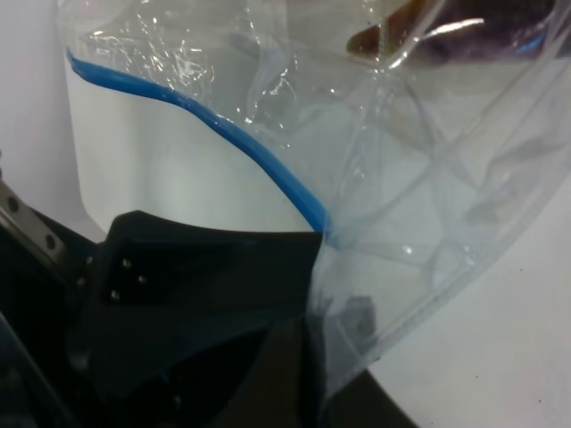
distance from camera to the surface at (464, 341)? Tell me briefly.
The camera is separated from the surface at (464, 341) by 26.5cm.
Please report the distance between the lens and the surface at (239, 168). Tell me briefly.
The z-distance from the camera to the surface at (239, 168) is 39.8cm.
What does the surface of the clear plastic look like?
Wrinkled and shiny, with creases
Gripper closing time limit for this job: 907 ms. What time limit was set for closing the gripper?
The gripper closing time limit is 907 ms.
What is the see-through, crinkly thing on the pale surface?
A clear plastic bag
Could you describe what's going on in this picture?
A clear, crinkled plastic bag with a blue strip along one edge is spread over a pale white surface. A black gripper reaches in from the lower left and meets the bag near the end of the strip. Something dark purple and brownish shows near the top right.
